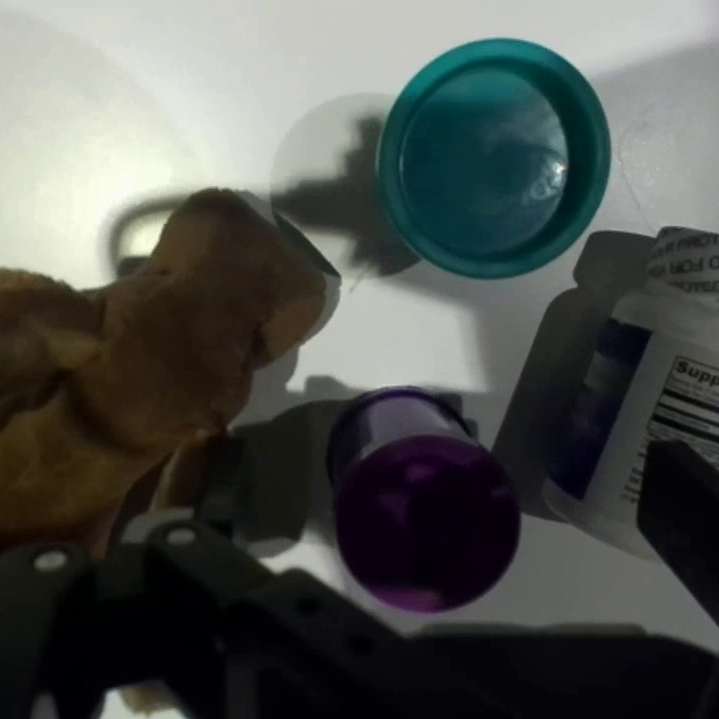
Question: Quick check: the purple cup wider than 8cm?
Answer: No

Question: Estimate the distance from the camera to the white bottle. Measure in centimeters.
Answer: Approximately 17.7cm

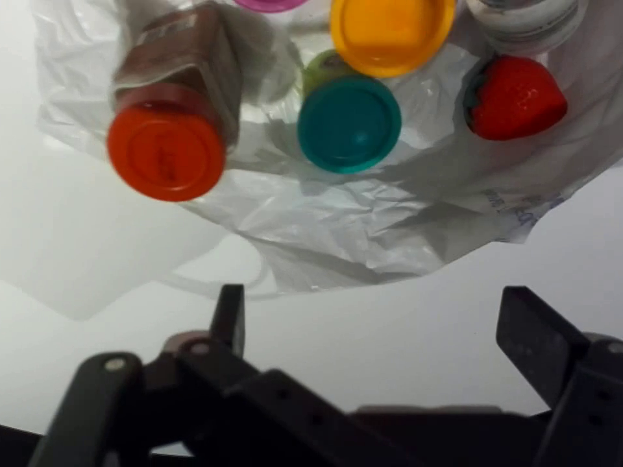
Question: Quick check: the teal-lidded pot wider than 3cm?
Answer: Yes

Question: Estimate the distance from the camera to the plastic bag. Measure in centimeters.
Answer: Approximately 22.9cm

